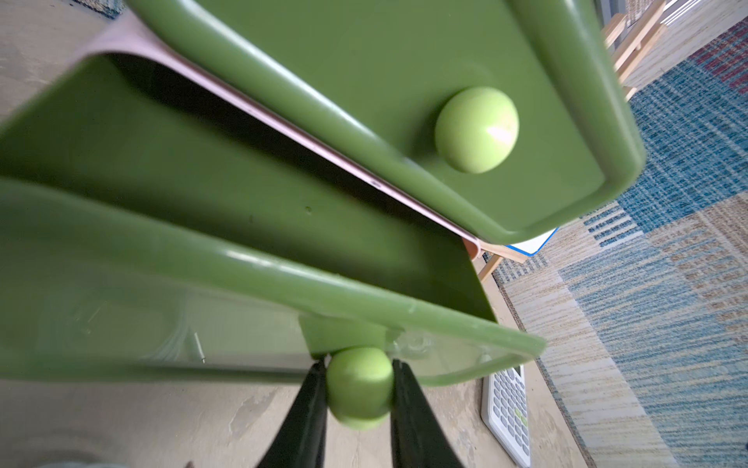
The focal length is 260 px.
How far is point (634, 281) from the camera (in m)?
0.46
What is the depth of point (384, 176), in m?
0.09
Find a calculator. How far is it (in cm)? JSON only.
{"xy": [505, 395], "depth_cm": 33.8}
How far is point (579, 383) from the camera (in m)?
0.49
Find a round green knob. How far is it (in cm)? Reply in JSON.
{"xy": [476, 130], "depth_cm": 6.9}
